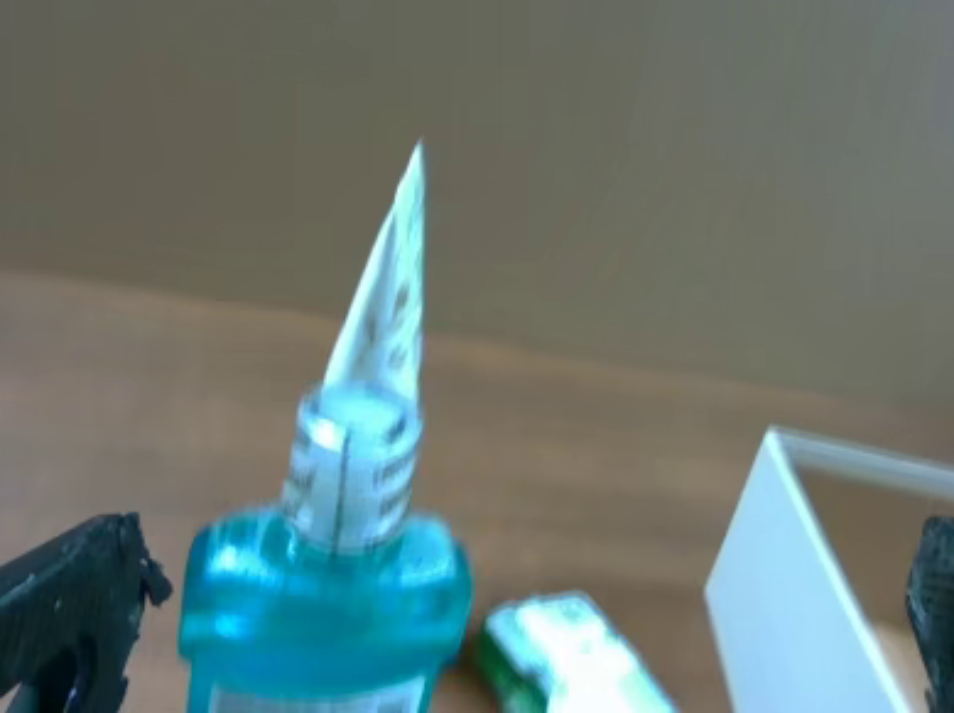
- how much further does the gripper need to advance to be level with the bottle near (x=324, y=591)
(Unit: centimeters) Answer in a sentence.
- To be level with the bottle near (x=324, y=591), the gripper must still advance 7.2 centimeters.
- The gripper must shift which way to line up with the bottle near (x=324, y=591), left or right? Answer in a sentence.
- Relative to the end effector, the bottle near (x=324, y=591) falls on the left.
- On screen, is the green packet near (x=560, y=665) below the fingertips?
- Yes.
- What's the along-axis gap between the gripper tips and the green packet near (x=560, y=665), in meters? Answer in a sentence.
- Projected onto the approach axis, the distance from the fingertips to the green packet near (x=560, y=665) comes to 0.146 meters.
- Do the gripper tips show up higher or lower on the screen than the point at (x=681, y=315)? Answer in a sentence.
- The gripper tips are lower in the image.
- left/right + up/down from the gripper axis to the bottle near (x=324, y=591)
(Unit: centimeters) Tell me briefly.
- Go 5.1 centimeters to the left and 8.6 centimeters down.
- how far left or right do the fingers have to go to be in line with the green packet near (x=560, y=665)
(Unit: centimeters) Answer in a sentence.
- Centering the tool tip on the green packet near (x=560, y=665) calls for a sideways translation of 1.2 centimeters to the right.
